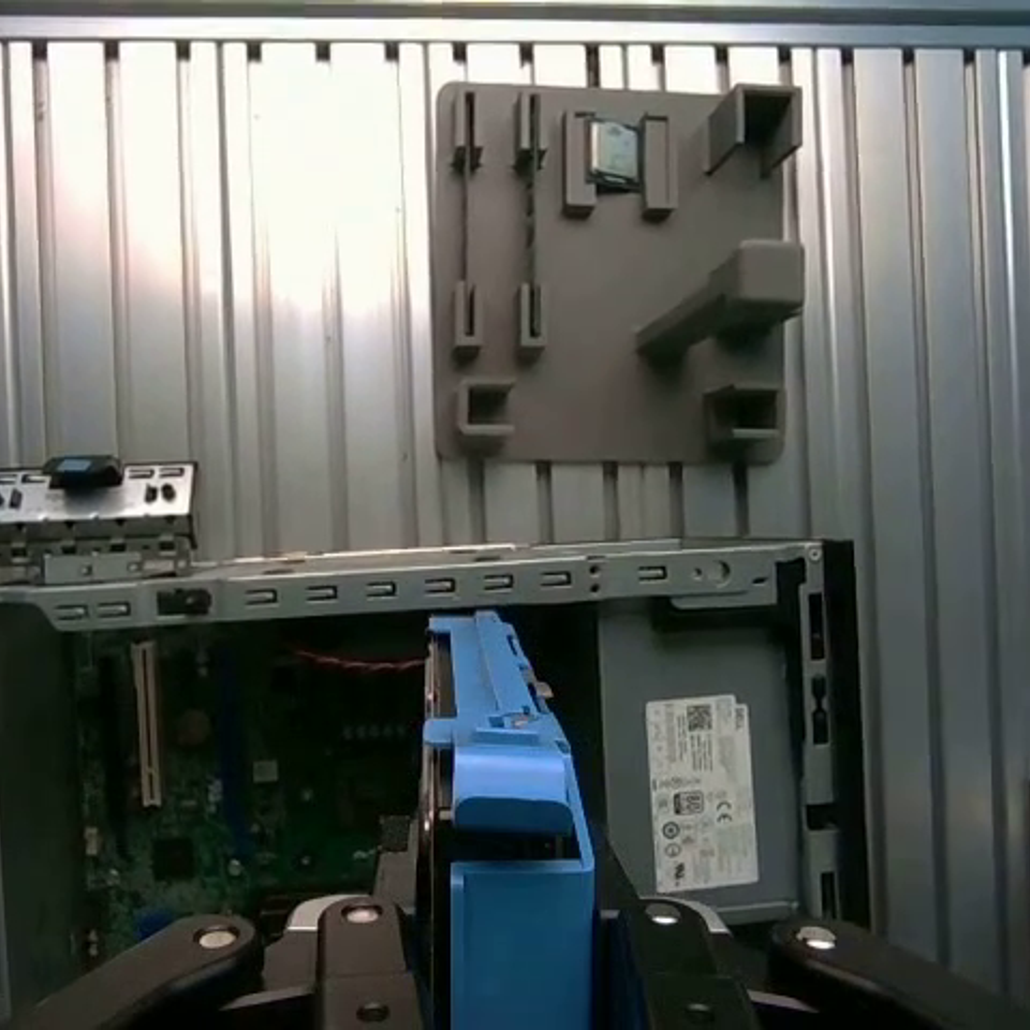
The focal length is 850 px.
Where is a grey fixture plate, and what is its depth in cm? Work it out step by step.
Location: (614, 282)
Endpoints: (615, 461), (618, 90)
Size in the image = √((618 − 615)² + (461 − 90)²) = 371 px
Physical size ≈ 21.7 cm
Depth = focal length × physical size / size in the image = 850 × 21.7 / 371 = 49.7 cm
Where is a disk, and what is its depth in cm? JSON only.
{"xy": [507, 840], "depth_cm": 11.7}
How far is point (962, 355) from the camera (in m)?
0.521
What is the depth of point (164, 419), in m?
0.481
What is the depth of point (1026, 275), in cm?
52.5
